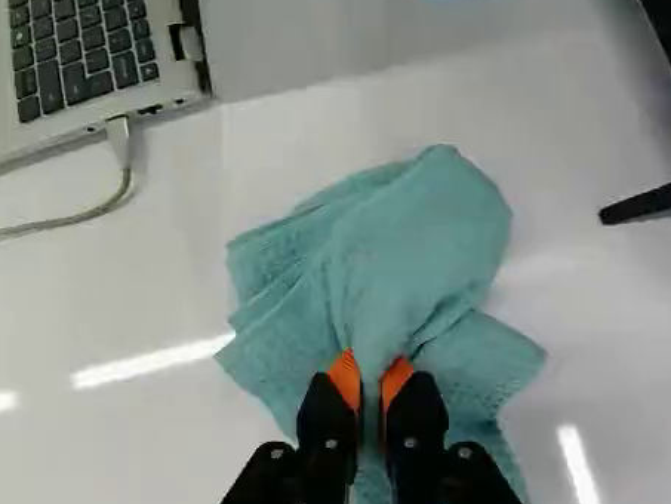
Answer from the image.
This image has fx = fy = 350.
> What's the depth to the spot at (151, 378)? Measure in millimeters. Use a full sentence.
The range from the camera to the spot at (151, 378) is 220 millimeters.
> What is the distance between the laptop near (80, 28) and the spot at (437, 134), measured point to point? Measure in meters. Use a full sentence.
Between the laptop near (80, 28) and the spot at (437, 134), the distance is 0.262 meters.
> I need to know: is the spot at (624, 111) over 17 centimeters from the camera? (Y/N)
Y
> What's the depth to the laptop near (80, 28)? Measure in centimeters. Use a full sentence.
The laptop near (80, 28) lies at roughly 28.5 centimeters from the camera.
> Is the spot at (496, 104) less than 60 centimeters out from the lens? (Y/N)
Y
